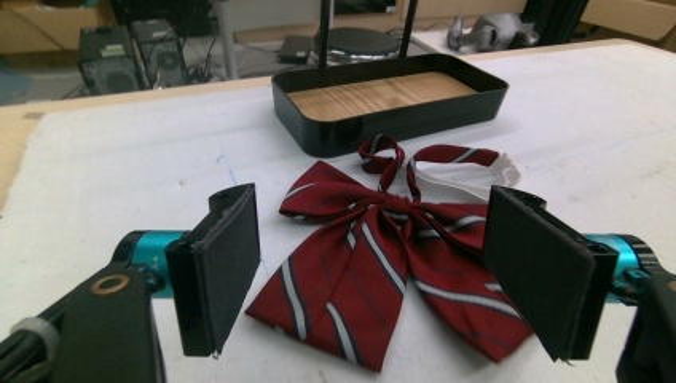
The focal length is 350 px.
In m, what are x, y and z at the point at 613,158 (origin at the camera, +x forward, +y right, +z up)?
(0.281, 0.225, 0.027)

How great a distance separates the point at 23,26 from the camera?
1743 millimetres

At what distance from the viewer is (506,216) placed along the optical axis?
0.303ft

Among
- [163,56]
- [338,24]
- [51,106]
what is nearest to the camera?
[51,106]

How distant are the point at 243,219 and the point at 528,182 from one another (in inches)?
8.97

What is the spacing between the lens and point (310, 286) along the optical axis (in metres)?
0.165

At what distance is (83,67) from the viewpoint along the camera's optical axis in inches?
44.25

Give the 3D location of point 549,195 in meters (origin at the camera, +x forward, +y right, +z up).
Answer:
(0.238, 0.146, -0.003)

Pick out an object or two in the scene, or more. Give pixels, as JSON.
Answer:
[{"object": "bow tie", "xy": [375, 264]}]

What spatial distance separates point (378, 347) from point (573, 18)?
147.9cm

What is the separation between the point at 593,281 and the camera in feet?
0.215

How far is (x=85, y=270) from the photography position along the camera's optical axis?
172 millimetres

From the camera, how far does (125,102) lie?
32.8 cm

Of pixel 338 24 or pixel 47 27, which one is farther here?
pixel 338 24

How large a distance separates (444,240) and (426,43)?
8.813 ft

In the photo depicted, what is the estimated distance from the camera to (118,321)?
0.172ft

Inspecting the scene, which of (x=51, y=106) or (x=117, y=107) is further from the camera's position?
(x=51, y=106)

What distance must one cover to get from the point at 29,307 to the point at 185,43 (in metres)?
2.543
